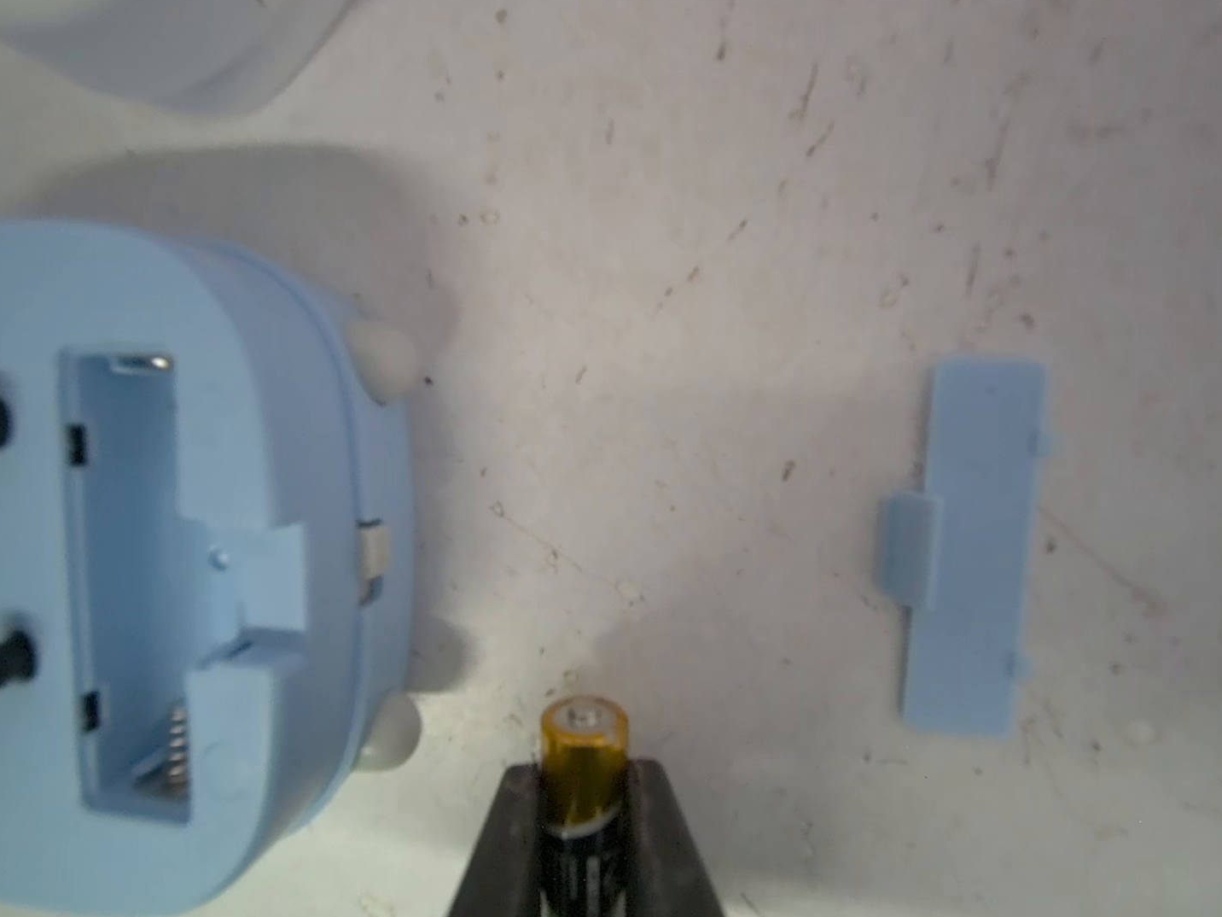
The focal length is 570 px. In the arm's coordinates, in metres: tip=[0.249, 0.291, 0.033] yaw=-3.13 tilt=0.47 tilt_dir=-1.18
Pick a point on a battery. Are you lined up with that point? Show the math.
Battery: pixel (582, 738)
Going straight down, the gripper lands at: (582, 794)
Offset right in the picture ~ 0.001 m
Offset up in the picture ~ 0.013 m
Picture right, in the arm's axes = (cos(yaw), sin(yaw)) = (cos(-3.13), sin(-3.13)) = (-1.000, -0.012)
Picture up, in the arm's axes = (-sin(yaw), cos(yaw)) = (0.012, -1.000)
Move = offset right * picture right + offset up * picture up = 0.001 * (-1.000, -0.012) + 0.013 * (0.012, -1.000) = (-0.001, -0.013) m
Target = tip + move = (0.249, 0.291) + (-0.001, -0.013) = (0.248, 0.278) m
Length of the move = sqrt((-0.001)**2 + (-0.013)**2) = 0.013 m
Lined up (within 0.02 m)? 0.013 < 0.02, so yes
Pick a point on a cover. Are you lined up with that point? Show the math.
Cover: pixel (963, 553)
Going straight down, the gripper lands at: (582, 794)
Offset right in the picture ~ 0.061 m
Offset up in the picture ~ 0.037 m
Picture right, in the arm's axes = (cos(yaw), sin(yaw)) = (cos(-3.13), sin(-3.13)) = (-1.000, -0.012)
Picture up, in the arm's axes = (-sin(yaw), cos(yaw)) = (0.012, -1.000)
Move = offset right * picture right + offset up * picture up = 0.061 * (-1.000, -0.012) + 0.037 * (0.012, -1.000) = (-0.061, -0.038) m
Target = tip + move = (0.249, 0.291) + (-0.061, -0.038) = (0.188, 0.253) m
Length of the move = sqrt((-0.061)**2 + (-0.038)**2) = 0.072 m
Lined up (within 0.02 m)? 0.072 >= 0.02, so no
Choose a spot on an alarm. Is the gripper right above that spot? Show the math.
Alarm: pixel (78, 543)
Going straight down, the gripper lands at: (582, 794)
Offset right in the picture ~ -0.063 m
Offset up in the picture ~ 0.041 m
Picture right, in the arm's axes = (cos(yaw), sin(yaw)) = (cos(-3.13), sin(-3.13)) = (-1.000, -0.012)
Picture up, in the arm's axes = (-sin(yaw), cos(yaw)) = (0.012, -1.000)
Move = offset right * picture right + offset up * picture up = -0.063 * (-1.000, -0.012) + 0.041 * (0.012, -1.000) = (0.063, -0.040) m
Target = tip + move = (0.249, 0.291) + (0.063, -0.040) = (0.312, 0.251) m
Length of the move = sqrt(0.063**2 + (-0.040)**2) = 0.075 m
Lined up (within 0.02 m)? 0.075 >= 0.02, so no
